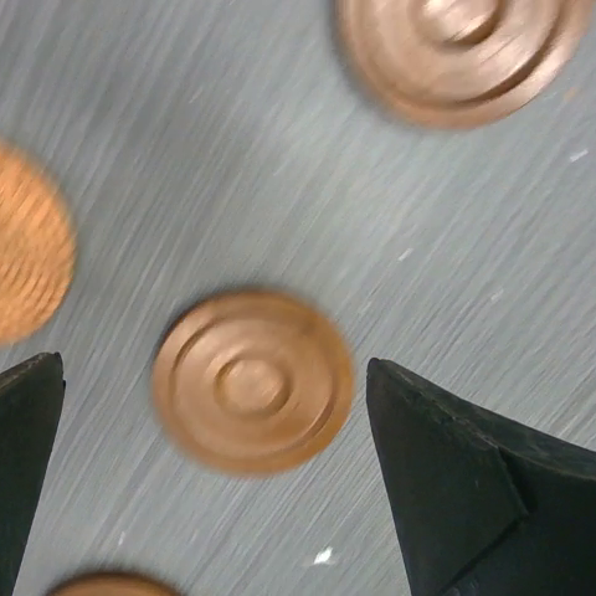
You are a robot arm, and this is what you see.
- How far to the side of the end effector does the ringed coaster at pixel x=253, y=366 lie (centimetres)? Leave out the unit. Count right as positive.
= +2.0
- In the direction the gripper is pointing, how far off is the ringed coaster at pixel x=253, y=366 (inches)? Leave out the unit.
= 3.0
